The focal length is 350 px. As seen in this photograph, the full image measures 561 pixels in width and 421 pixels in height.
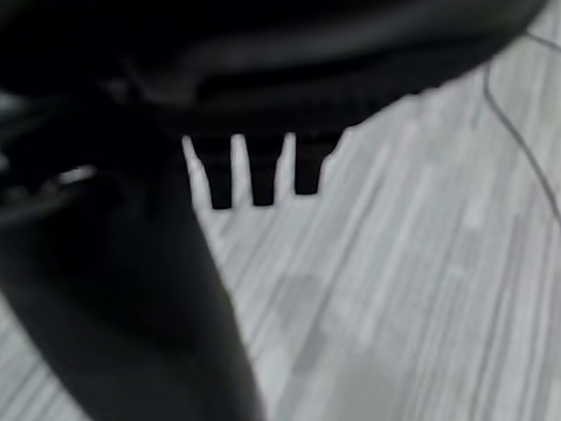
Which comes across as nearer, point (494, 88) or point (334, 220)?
point (334, 220)

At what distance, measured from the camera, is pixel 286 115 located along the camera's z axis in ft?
0.20

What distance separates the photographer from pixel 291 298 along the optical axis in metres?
0.57

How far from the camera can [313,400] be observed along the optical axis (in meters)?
0.52

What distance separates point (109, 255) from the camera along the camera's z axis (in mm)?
65

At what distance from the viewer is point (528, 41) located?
843mm

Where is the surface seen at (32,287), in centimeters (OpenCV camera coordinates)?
(-4.4, 1.4, 6.1)

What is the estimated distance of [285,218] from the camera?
24.49 inches

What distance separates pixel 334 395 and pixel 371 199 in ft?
1.07

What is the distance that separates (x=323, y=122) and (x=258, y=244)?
21.28 inches

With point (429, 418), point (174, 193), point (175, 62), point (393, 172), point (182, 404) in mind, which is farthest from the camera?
point (393, 172)

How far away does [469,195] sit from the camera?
67.6cm

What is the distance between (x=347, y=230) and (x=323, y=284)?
0.347 feet

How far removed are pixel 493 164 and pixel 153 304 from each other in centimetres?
77.8

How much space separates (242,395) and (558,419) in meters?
0.66

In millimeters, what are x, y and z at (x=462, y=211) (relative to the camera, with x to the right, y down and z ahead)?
(331, 1, 663)

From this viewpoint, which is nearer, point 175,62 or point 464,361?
point 175,62

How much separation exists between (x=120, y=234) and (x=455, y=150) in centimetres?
75.4

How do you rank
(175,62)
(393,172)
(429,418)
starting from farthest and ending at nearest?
(393,172), (429,418), (175,62)

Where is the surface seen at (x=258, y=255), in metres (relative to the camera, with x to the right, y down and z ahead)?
(-0.037, 0.075, 0.594)

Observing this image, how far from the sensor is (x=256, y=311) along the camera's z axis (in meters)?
0.56

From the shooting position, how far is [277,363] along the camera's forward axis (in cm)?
53.6

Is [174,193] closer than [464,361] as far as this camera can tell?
Yes
